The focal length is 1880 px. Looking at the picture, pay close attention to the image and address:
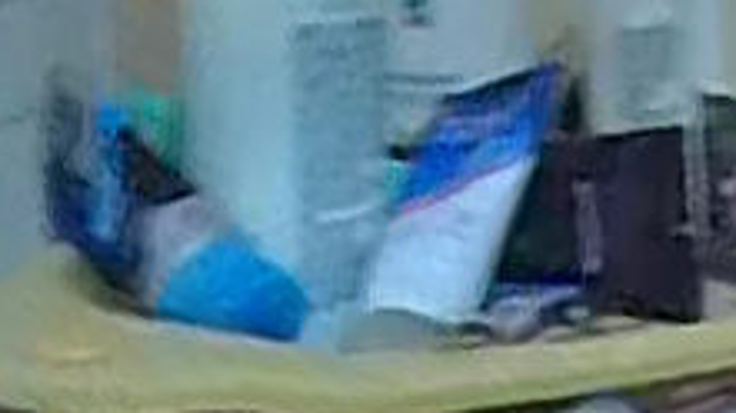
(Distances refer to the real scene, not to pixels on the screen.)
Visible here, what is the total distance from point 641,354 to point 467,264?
0.090m

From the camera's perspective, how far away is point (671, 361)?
585 mm

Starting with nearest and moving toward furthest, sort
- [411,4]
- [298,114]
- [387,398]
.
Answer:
[387,398]
[298,114]
[411,4]

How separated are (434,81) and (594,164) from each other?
90 millimetres

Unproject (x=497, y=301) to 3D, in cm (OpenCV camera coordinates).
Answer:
(4.7, 3.4, 68.0)

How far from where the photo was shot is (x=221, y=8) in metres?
0.638

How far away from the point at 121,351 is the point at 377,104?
190 mm

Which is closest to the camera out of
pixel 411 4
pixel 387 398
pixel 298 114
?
pixel 387 398

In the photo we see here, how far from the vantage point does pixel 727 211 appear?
2.277 feet

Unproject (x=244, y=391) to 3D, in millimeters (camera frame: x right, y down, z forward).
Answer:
(-36, 54, 553)

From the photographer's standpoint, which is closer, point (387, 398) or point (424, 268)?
point (387, 398)

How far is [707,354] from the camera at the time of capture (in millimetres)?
592

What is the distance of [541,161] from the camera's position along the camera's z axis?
2.221ft

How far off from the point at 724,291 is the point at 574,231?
64 millimetres

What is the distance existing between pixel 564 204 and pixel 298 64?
117 millimetres

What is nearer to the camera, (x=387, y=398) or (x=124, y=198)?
(x=387, y=398)

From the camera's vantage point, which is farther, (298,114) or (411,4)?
(411,4)

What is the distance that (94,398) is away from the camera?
0.568 m

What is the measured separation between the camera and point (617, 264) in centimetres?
70.9

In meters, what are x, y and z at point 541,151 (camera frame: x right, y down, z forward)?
(0.062, -0.020, 0.673)

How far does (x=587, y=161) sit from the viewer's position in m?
0.675

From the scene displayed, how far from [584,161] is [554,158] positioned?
1.1 cm

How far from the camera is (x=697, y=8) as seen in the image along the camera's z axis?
760 millimetres
